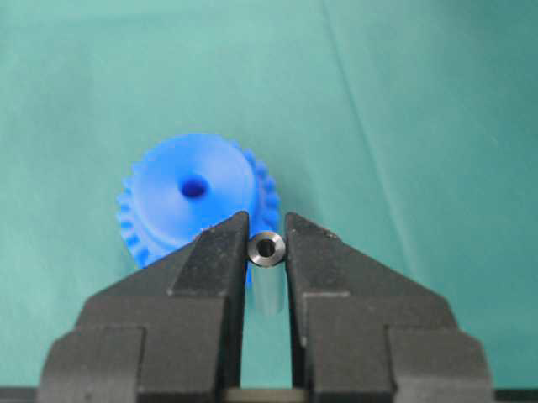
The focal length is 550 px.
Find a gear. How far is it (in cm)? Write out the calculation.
Location: (193, 202)
Edge pixels: (118, 212), (267, 172)
Size in the image = √((267 − 118)² + (212 − 172)²) = 154 px
Real size ≈ 7.7 cm
Depth = focal length × real size ÷ size in the image = 550 × 7.7 ÷ 154 = 27.5 cm
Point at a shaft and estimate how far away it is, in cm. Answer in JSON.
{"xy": [266, 248], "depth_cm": 14.7}
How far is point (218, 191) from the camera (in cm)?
25.5
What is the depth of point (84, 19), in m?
0.36
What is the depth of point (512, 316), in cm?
27.0
